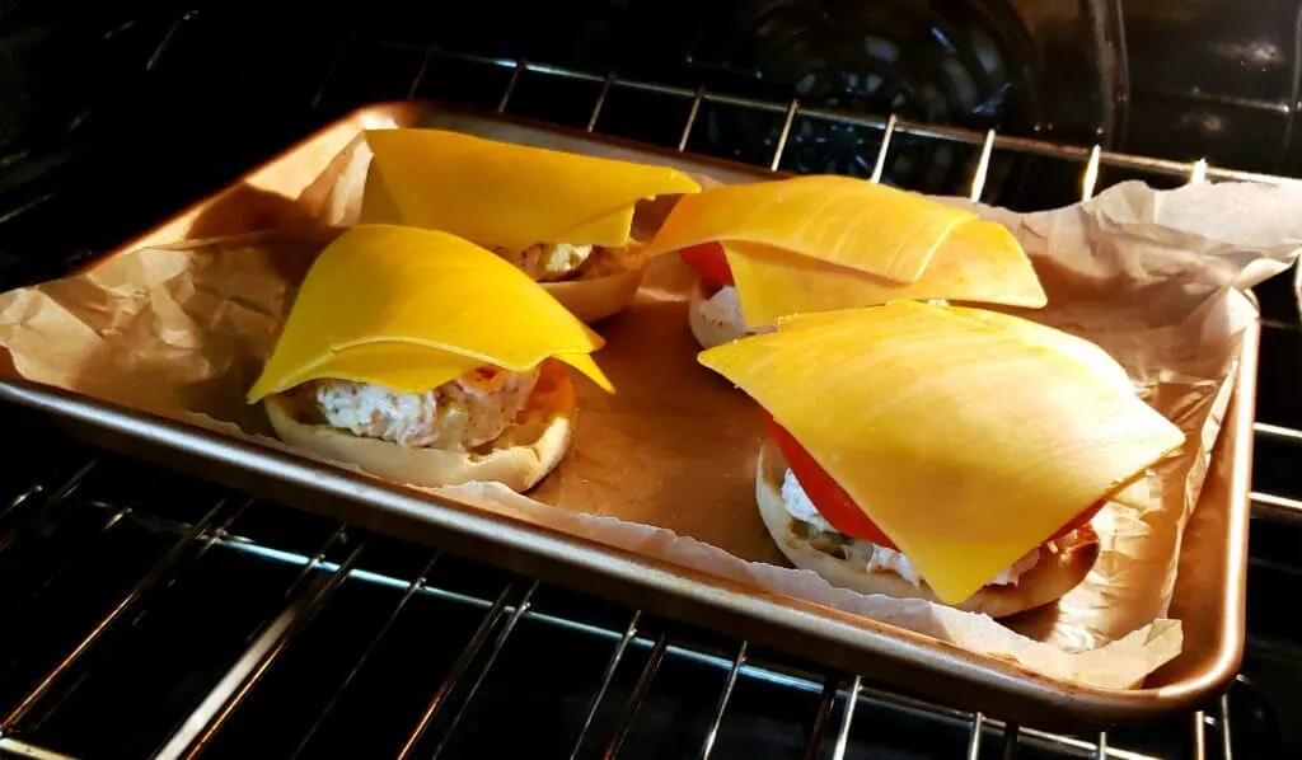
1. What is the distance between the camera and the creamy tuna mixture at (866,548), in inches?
Somewhere near 17.8in.
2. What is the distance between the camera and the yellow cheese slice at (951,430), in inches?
Somewhere near 16.6in.
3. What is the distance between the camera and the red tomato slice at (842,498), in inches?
Somewhere near 17.4in.
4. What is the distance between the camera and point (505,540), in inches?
Somewhere near 16.1in.
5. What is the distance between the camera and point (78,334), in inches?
Somewhere near 18.8in.
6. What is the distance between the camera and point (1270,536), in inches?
Somewhere near 20.1in.
